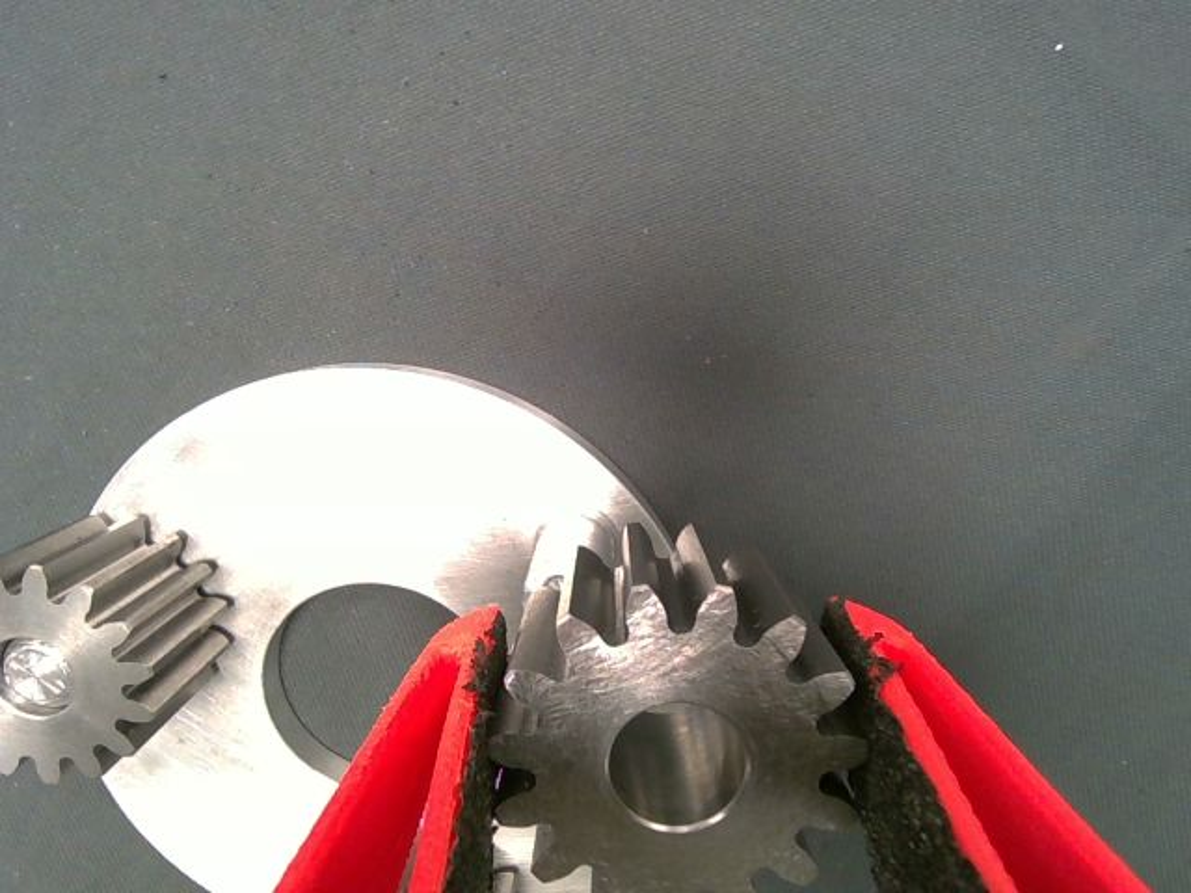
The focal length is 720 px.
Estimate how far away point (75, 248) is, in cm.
14.0
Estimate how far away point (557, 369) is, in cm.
14.2
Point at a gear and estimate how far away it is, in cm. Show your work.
Position in the image: (672, 693)
Endpoints: (503, 708), (834, 708)
Size in the image = 834 − 503 = 331 px
True size ≈ 3.6 cm
Depth = focal length × true size ÷ size in the image = 720 × 3.6 ÷ 331 = 7.8 cm
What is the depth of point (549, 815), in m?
0.08
